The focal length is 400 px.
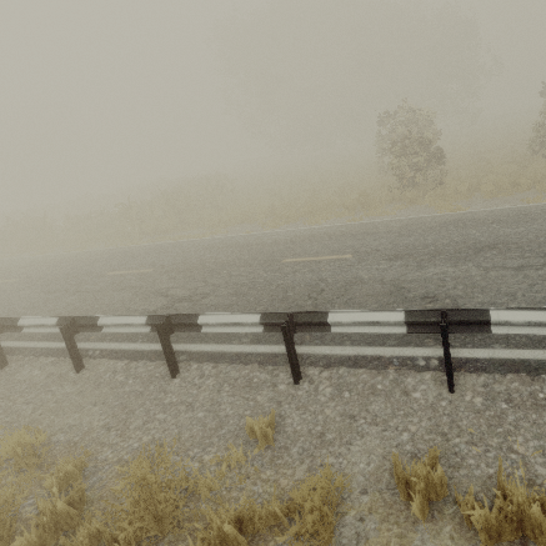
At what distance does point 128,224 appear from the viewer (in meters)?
19.4

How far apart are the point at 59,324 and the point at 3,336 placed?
300 cm

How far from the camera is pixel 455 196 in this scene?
13156 mm

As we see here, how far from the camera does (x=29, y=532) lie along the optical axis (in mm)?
4410

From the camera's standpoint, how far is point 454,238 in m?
8.57

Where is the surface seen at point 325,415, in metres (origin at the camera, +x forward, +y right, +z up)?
(4.79, 0.64, -1.62)

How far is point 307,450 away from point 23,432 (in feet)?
11.3

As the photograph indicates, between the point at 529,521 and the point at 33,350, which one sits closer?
the point at 529,521

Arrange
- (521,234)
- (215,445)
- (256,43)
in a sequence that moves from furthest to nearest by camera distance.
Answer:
(256,43)
(521,234)
(215,445)

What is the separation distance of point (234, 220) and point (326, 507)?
48.4ft

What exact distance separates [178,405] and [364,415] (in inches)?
100

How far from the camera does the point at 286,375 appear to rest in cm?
568

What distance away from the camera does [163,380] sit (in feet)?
21.1

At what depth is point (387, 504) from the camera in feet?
11.7

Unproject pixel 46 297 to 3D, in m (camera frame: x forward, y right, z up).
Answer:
(11.51, -5.94, -0.58)

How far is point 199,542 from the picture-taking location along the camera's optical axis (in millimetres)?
3448

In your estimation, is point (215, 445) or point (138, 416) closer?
point (215, 445)

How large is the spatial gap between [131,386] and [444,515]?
15.5ft

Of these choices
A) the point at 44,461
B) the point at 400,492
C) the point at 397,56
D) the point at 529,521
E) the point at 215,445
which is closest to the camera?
the point at 529,521

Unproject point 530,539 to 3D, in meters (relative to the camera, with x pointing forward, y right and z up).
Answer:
(2.97, 1.90, -1.94)

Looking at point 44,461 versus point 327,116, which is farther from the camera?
point 327,116
